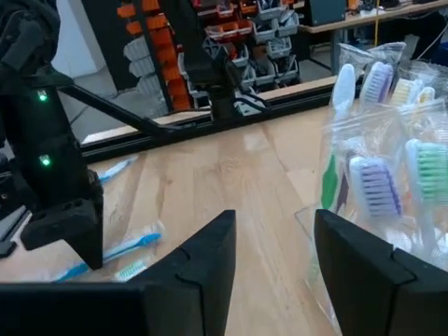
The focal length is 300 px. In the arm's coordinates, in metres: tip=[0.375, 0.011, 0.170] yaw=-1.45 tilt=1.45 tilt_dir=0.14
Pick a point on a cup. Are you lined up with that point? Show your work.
Cup: pixel (403, 177)
Where the gripper would land if lowered vertically: below the picture
Error right in the picture ≈ 0.057 m
Error up in the picture ≈ 0.024 m
Picture right, in the arm's axes = (cos(yaw), sin(yaw)) = (cos(-1.45), sin(-1.45)) = (0.121, -0.993)
Picture up, in the arm's axes = (-sin(yaw), cos(yaw)) = (0.993, 0.121)
Move = error right * picture right + error up * picture up = 0.057 * (0.121, -0.993) + 0.024 * (0.993, 0.121) = (0.031, -0.054) m
New position = tip + move = (0.375, 0.011) + (0.031, -0.054) = (0.406, -0.043) m
Length of the move = sqrt(0.031^2 + (-0.054)^2) = 0.062 m
Lined up (within 0.02 m)? 0.062 >= 0.02, so no
